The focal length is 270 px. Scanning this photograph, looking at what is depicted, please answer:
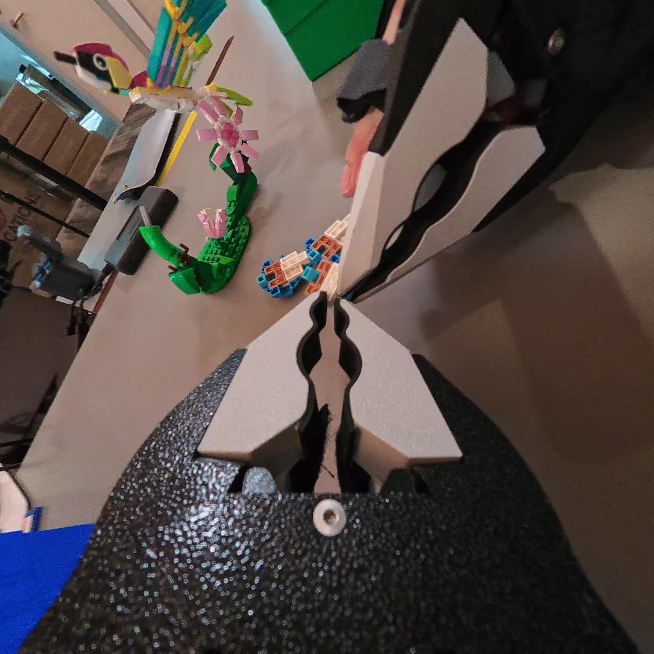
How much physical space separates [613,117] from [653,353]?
0.143 metres

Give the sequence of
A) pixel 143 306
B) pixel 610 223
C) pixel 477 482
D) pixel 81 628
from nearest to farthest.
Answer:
pixel 81 628 → pixel 477 482 → pixel 610 223 → pixel 143 306

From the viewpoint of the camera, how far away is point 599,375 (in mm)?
130

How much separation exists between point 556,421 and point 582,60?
14.4cm

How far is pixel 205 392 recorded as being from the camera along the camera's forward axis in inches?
3.12

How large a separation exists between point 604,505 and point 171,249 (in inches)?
12.72

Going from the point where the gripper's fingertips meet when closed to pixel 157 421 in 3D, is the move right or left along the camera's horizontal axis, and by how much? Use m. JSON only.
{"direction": "left", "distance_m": 0.162}

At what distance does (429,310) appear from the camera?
6.99 inches

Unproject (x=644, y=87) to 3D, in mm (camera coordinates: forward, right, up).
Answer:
(159, 184, 139)

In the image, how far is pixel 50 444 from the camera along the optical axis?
1.100 feet

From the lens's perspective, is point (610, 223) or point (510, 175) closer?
point (510, 175)

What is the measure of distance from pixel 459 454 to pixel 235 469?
0.051m

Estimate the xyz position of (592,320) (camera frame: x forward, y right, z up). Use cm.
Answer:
(13.8, 13.3, 0.3)

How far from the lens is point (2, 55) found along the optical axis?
2462 millimetres

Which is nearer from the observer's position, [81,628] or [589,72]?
[81,628]

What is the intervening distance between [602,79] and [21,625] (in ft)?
1.296

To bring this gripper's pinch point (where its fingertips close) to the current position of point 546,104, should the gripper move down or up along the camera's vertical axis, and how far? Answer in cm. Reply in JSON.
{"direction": "up", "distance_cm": 7.0}

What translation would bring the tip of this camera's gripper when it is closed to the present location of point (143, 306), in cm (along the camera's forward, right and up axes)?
(18.9, -22.8, 1.0)

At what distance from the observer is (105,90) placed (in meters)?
0.201

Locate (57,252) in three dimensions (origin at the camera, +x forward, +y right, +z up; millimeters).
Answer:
(379, -372, 103)

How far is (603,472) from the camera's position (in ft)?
0.393

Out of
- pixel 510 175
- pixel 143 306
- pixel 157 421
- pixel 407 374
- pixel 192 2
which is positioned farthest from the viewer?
pixel 143 306

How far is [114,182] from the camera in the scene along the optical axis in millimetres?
2638

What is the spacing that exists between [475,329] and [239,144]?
273mm

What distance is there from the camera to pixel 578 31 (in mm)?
89

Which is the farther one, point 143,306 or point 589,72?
point 143,306

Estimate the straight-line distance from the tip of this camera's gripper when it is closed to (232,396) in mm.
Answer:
86
